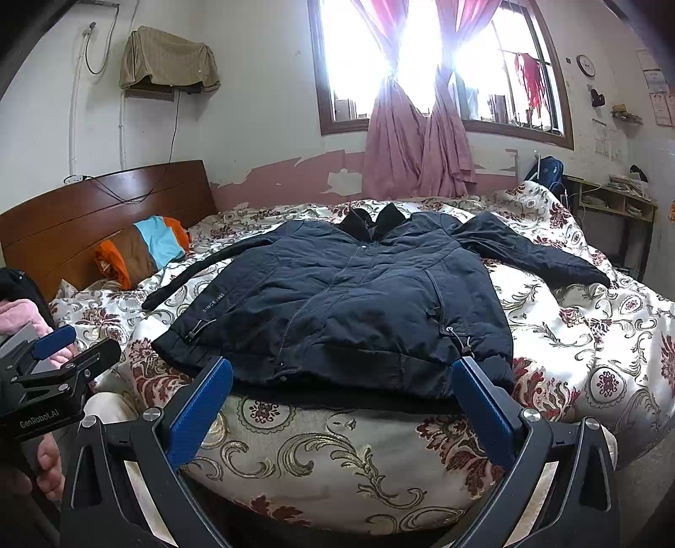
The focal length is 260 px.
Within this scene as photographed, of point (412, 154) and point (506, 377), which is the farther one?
point (412, 154)

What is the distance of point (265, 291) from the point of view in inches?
16.64

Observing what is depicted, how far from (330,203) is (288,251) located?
1.088 metres

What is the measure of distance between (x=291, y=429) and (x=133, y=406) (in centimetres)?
27.5

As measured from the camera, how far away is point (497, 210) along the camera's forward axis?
3.716 ft

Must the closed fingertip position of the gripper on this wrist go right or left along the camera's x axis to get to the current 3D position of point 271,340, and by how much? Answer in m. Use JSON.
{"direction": "left", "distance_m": 0.089}

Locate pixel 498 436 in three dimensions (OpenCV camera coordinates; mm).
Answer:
(53, 50, 64)

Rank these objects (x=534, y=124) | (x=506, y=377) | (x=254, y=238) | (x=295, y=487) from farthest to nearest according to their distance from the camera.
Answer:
(x=534, y=124) > (x=254, y=238) > (x=295, y=487) > (x=506, y=377)

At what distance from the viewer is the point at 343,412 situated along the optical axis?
277 mm

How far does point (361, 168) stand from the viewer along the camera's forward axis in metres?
1.470

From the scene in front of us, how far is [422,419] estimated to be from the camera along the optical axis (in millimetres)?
254

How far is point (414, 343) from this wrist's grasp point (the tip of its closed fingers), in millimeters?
149

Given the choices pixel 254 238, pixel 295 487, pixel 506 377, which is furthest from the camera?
pixel 254 238

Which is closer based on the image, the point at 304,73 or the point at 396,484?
the point at 396,484

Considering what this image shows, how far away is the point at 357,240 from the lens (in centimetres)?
76.4

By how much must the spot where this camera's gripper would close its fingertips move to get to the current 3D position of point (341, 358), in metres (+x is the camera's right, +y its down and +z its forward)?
(0.001, 0.037, 0.128)

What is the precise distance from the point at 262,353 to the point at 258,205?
1.586 m

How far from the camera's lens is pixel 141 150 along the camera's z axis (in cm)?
100.6

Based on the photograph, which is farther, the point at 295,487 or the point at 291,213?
the point at 291,213

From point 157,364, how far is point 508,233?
80.1cm

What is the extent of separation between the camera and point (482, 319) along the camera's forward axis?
0.288 metres

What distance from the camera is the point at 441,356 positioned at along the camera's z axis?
247 millimetres

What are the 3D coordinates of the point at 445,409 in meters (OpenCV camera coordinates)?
(0.104, 0.121, 0.218)

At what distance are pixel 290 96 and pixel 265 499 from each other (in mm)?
1838

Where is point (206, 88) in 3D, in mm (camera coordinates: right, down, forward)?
(-939, -1391, 1247)

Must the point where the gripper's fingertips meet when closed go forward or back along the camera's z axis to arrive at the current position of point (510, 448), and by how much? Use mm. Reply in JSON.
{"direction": "back", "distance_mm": 73}

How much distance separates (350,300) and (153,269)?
0.944m
